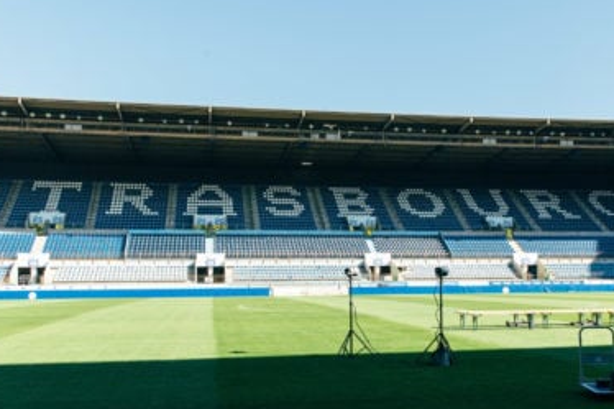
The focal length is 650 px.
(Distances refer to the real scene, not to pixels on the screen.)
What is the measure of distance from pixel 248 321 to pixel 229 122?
33564mm

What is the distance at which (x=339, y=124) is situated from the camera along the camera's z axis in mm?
54821

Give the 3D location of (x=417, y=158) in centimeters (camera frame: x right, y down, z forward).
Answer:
(1031, -424, 6039)

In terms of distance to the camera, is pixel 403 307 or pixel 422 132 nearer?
pixel 403 307

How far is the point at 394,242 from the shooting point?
5752 cm

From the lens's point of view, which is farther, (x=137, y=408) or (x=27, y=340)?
(x=27, y=340)

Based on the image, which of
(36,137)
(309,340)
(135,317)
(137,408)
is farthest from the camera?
(36,137)

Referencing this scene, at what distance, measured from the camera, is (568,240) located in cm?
5778

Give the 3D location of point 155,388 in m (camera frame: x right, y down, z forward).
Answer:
(-2.31, 2.82, 10.02)

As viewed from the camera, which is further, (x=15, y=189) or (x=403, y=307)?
(x=15, y=189)

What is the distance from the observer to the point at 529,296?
41575 millimetres

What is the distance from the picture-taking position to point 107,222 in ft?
188

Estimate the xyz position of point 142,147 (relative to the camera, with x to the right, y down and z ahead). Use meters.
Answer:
(-13.69, -4.71, 56.55)

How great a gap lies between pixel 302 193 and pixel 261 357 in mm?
50367

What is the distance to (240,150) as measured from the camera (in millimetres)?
57422

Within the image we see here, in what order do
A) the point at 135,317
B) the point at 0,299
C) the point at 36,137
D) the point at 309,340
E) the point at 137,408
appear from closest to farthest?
the point at 137,408 → the point at 309,340 → the point at 135,317 → the point at 0,299 → the point at 36,137

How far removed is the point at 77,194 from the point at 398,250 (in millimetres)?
28768

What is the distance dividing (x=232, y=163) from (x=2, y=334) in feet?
142

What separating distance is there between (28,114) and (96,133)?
5.64 m

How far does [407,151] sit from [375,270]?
11.4 m

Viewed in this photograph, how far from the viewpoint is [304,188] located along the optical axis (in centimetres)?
6428

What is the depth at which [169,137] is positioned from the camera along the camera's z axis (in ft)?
173

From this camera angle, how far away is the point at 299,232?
5769 cm
